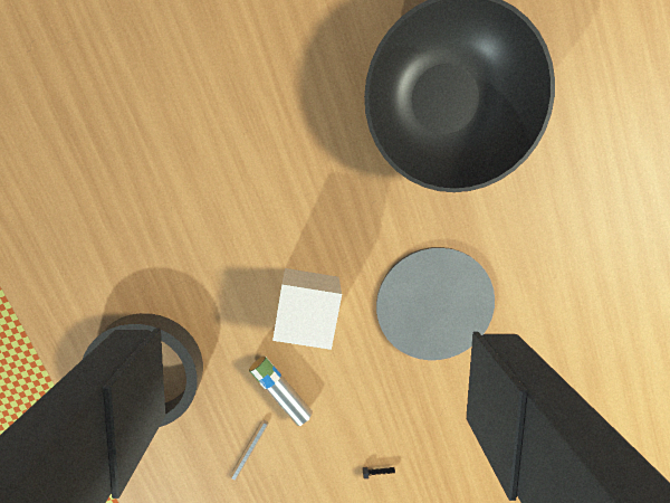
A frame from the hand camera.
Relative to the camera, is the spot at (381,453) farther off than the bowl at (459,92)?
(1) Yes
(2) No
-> 1
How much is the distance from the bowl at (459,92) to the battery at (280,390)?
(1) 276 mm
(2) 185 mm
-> 1
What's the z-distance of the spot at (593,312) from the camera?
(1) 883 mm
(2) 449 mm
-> 2
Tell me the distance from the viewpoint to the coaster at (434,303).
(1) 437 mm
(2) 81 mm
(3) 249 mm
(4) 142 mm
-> 1
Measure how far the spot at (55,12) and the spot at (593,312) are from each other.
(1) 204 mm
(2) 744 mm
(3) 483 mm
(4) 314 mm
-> 3
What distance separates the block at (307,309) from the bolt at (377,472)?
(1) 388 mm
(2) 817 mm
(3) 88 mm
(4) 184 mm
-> 4
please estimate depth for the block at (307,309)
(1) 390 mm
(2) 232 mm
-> 1
